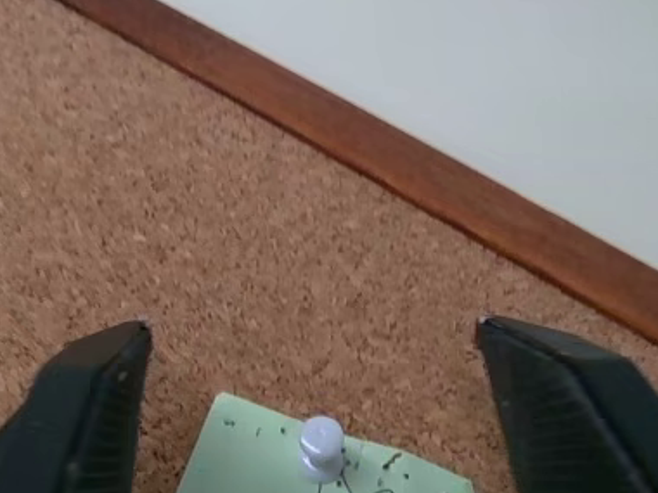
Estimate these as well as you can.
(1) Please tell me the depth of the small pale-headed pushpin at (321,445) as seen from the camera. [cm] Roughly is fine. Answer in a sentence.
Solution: Relative to the camera, the small pale-headed pushpin at (321,445) sits at a depth of 10 cm.
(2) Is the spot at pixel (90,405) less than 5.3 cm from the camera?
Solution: no
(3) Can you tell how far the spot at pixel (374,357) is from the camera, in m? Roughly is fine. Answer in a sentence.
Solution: The estimated depth of the spot at pixel (374,357) from the camera is 0.13 m.
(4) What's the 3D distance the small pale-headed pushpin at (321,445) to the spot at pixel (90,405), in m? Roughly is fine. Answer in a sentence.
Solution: The small pale-headed pushpin at (321,445) and the spot at pixel (90,405) are 0.04 m apart.
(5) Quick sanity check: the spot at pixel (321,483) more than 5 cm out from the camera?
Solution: yes
